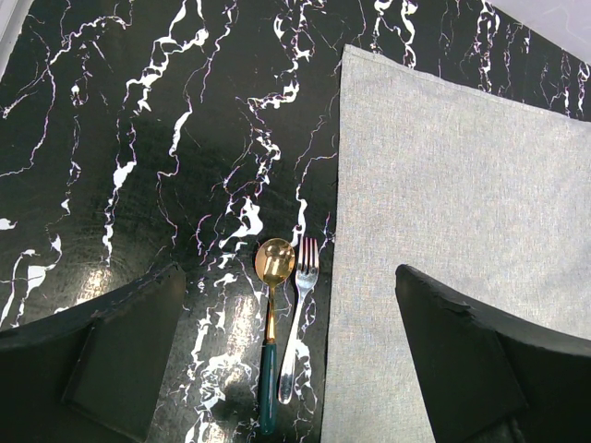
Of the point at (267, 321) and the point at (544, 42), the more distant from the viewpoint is the point at (544, 42).
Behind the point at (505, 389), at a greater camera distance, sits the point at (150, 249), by 25 cm.
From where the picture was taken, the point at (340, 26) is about 43 cm away.
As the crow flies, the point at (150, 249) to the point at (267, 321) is 13 cm.
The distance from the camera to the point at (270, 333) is 35 cm.
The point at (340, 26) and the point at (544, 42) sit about 37 cm from each other.
